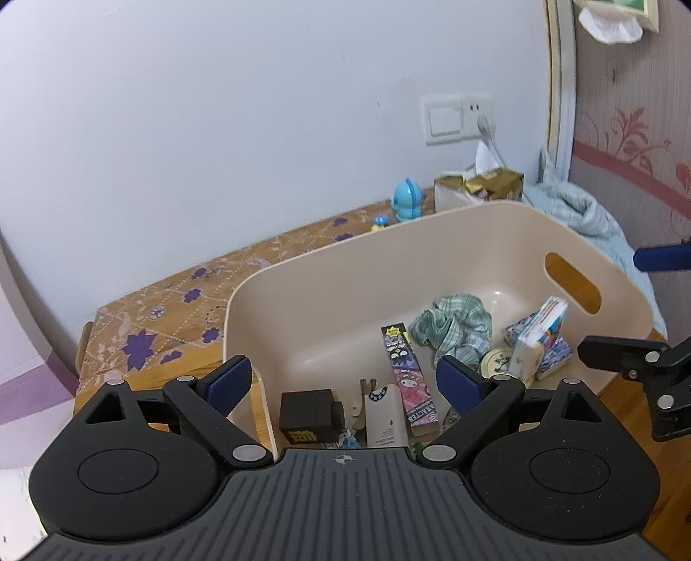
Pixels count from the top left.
Estimate how far from the lens the checked cloth seen at x=453, y=323 is. Give it in cm. Format: JSON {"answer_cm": 27.9}
At what distance from the camera does the beige bin seen at x=431, y=242 appear in cm? Format: JSON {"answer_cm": 29.9}
Distance of the spot at pixel x=321, y=364 from the lens in cm? Format: JSON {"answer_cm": 32.2}
In this picture, how far from the camera is the long cartoon-printed box seen at x=407, y=376 in cm? Format: JSON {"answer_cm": 26.9}
What distance is there between the checked cloth seen at x=453, y=323 and the white power bank seen at x=385, y=419 in cm? Format: JSON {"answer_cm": 10.5}
Tell me the distance between the black box seen at x=307, y=414 and the beige bin seen at x=431, y=242. Give it in cm. Format: JSON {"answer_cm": 19.1}
dist the long cartoon-printed box seen at x=407, y=376 to the spot at pixel x=321, y=364 in cm? Format: JSON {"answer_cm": 9.5}
Of the spot at pixel x=188, y=332 and the black box seen at x=307, y=414, which lies nearer to the camera? Format: JSON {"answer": "black box seen at x=307, y=414"}
